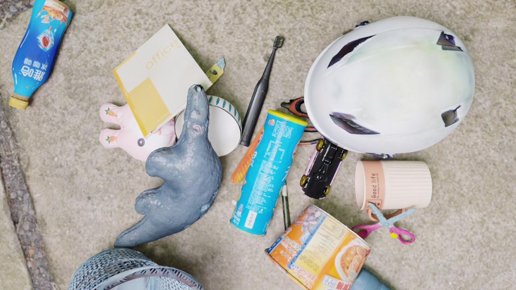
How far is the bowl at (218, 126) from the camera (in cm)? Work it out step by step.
Edges: (174, 127), (241, 127)
Actual span ≈ 12.0 cm
Apparent span = 241 - 174 = 67 px
Focal length ≈ 370 px
Distance = focal length · actual span / apparent span = 370 · 12.0 / 67 = 66.3 cm
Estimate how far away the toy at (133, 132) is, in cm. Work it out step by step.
Edges: (100, 116), (175, 140)
Actual span ≈ 14.8 cm
Apparent span = √((175 - 100)² + (140 - 116)²) = 79 px
Distance = focal length · actual span / apparent span = 370 · 14.8 / 79 = 69.3 cm
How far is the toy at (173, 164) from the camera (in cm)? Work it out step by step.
Edges: (198, 85), (136, 246)
Actual span ≈ 29.7 cm
Apparent span = √((198 - 136)² + (246 - 85)²) = 173 px
Distance = focal length · actual span / apparent span = 370 · 29.7 / 173 = 63.5 cm
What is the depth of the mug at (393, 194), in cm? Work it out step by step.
Edges: (355, 190), (432, 190)
Actual span ≈ 13.0 cm
Apparent span = 432 - 355 = 77 px
Distance = focal length · actual span / apparent span = 370 · 13.0 / 77 = 62.5 cm
